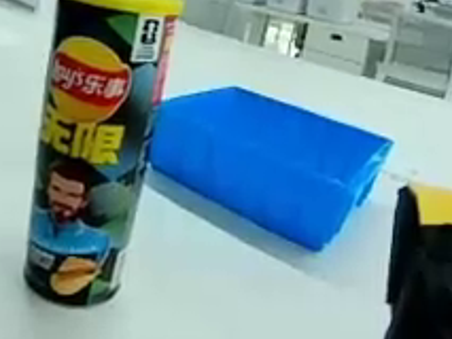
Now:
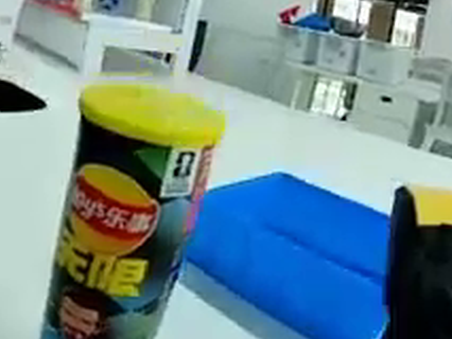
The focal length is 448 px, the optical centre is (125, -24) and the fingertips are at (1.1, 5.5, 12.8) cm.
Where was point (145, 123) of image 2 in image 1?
out of view
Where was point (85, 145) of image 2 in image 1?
[62, 21]
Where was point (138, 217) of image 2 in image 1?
[113, 81]
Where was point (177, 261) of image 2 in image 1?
[149, 132]
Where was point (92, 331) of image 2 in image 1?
[79, 205]
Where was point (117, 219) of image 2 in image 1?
[95, 85]
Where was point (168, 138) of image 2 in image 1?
[135, 6]
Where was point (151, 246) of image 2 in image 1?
[126, 112]
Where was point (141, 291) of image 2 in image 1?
[119, 158]
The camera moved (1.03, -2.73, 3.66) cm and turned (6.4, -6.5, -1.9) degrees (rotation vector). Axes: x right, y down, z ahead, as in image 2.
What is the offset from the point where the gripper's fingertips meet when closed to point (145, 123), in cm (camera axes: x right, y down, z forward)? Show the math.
Same point in image 1: out of view, so can't triangulate
Depth ≈ 17.4 cm
Right of the camera ≈ 0.8 cm
Down from the camera ≈ 6.0 cm
From the fingertips = (right, down, depth) - fingertips = (0.8, 6.0, 17.4) - (1.1, 5.5, 12.8) = (-0.3, 0.5, 4.6) cm
Would closing now pinch that exact spot? no
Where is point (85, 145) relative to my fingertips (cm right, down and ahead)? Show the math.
Same point in image 1: (62, 21)
Lens distortion: too large to triangulate
Depth ≈ 18.5 cm
Right of the camera ≈ -1.7 cm
Down from the camera ≈ 7.4 cm
From the fingertips = (right, down, depth) - fingertips = (-1.7, 7.4, 18.5) - (1.1, 5.5, 12.8) = (-2.8, 1.9, 5.7) cm
Would closing now pinch that exact spot? no
